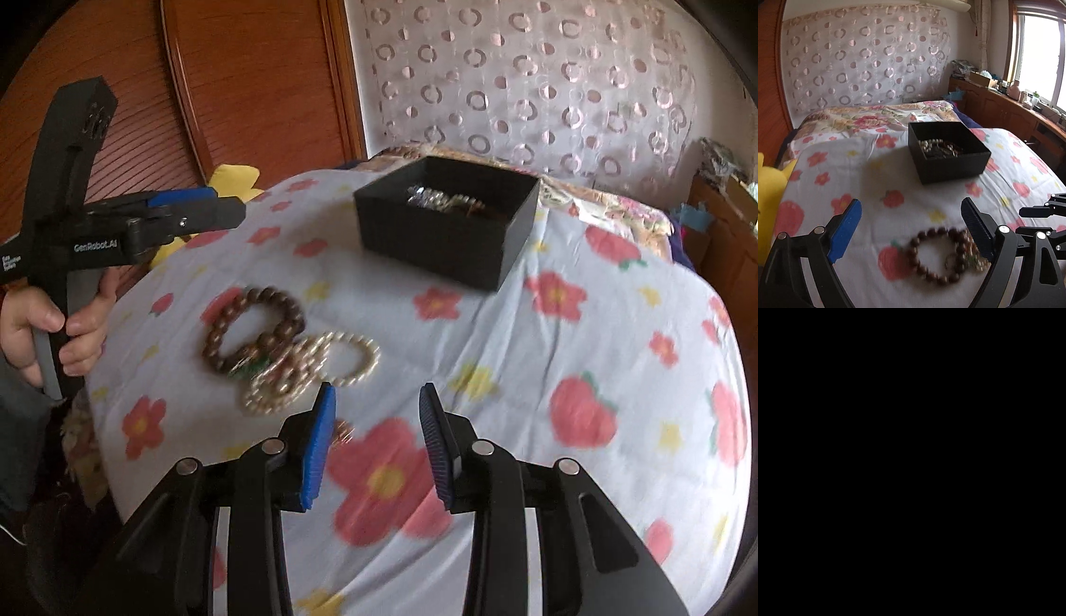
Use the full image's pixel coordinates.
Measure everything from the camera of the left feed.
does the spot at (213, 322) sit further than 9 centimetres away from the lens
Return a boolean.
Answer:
True
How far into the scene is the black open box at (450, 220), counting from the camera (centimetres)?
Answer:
Roughly 17.9 centimetres
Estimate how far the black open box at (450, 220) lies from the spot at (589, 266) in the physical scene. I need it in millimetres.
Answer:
Roughly 151 millimetres
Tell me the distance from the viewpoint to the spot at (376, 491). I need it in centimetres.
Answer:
Roughly 12.2 centimetres
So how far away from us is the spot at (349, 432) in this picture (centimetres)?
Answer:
Roughly 14.5 centimetres
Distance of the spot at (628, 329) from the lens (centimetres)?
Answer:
Roughly 16.1 centimetres
